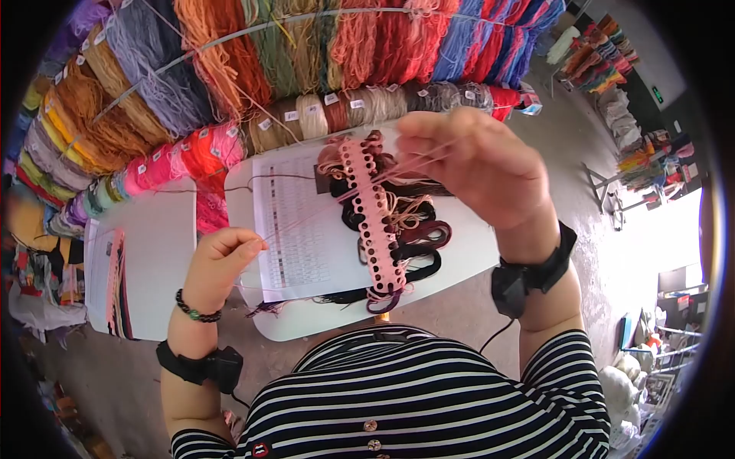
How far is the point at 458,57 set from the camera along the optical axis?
1.184 ft

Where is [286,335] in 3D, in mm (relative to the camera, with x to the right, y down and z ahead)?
(-142, 201, 412)

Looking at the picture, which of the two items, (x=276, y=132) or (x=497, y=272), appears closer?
(x=497, y=272)

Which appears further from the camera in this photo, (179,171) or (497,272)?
(179,171)

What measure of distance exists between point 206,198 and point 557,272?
75.7cm

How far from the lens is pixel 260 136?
421 millimetres

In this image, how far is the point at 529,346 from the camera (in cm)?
24.0

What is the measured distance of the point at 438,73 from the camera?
41.7 centimetres

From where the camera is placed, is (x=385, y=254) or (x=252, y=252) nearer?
(x=252, y=252)

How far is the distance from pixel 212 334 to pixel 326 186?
0.329m

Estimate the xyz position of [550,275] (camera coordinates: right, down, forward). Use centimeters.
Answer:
(19.0, 4.4, 17.4)

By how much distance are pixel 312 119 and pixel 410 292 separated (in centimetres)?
38.1

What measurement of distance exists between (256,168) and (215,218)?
1.107 feet

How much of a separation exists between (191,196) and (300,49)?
378mm

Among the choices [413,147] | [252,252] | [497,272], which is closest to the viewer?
[413,147]

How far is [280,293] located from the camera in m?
0.406

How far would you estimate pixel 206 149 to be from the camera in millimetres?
392

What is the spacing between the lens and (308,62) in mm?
322

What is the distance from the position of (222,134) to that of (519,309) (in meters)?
0.568

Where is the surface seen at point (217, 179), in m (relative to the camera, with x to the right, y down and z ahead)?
(-0.345, -0.128, 0.489)

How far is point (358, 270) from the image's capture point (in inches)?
16.65

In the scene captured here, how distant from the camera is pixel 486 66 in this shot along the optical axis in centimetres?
38.6

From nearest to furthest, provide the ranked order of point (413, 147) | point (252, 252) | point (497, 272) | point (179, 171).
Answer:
point (413, 147)
point (497, 272)
point (252, 252)
point (179, 171)
